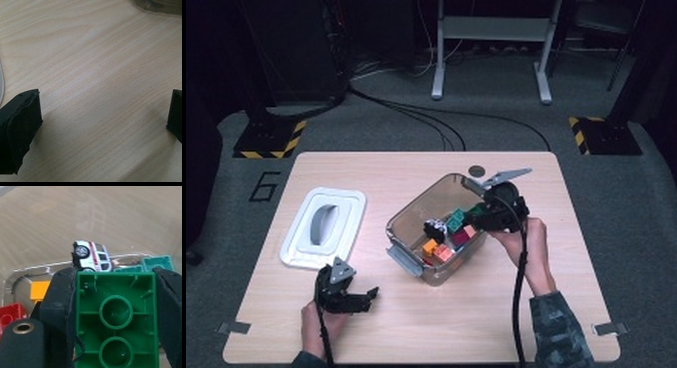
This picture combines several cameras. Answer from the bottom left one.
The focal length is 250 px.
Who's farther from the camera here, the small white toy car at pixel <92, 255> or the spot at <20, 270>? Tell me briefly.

Looks like the spot at <20, 270>.

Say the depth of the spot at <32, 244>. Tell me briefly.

The camera is 0.290 meters from the spot at <32, 244>.

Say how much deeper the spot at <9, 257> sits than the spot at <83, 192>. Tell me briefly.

Around 0.070 meters, I think.

